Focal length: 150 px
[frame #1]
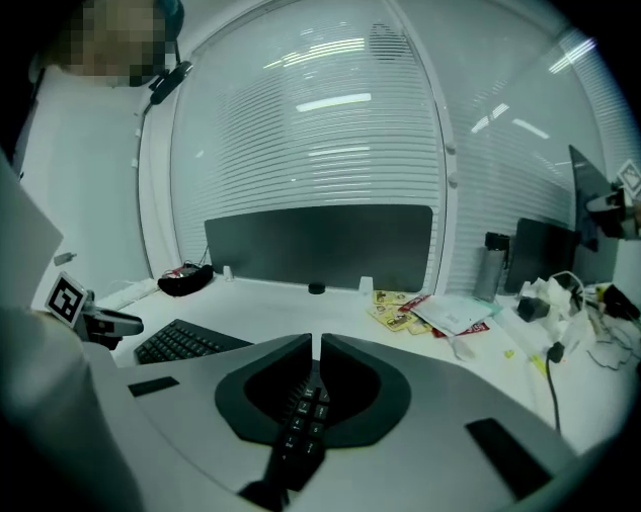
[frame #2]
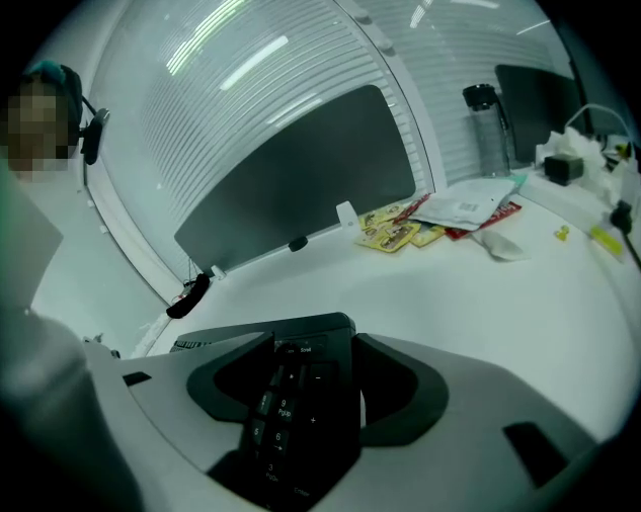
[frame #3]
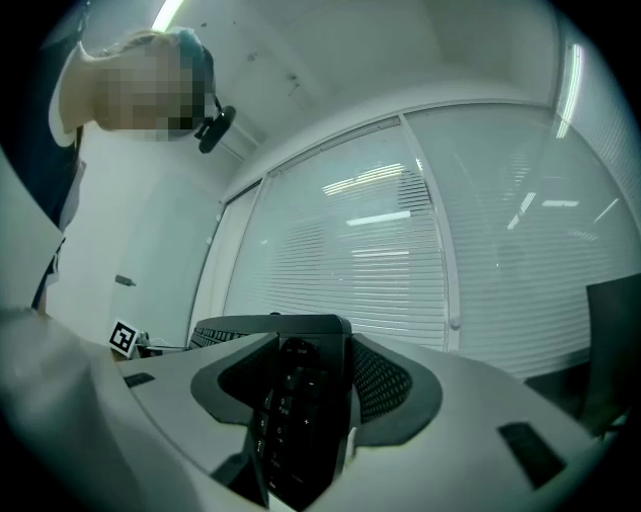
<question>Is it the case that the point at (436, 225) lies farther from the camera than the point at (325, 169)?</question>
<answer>No.</answer>
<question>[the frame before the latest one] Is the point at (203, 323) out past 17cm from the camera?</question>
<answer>Yes.</answer>
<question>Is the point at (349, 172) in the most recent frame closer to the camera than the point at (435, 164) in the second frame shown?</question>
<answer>No.</answer>
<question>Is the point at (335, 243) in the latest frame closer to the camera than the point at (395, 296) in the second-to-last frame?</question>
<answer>No.</answer>
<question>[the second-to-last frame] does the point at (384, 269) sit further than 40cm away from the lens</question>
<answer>No.</answer>
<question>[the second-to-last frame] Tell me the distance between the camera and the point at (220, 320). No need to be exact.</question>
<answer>29cm.</answer>
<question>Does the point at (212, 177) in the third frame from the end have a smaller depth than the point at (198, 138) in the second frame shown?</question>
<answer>No.</answer>
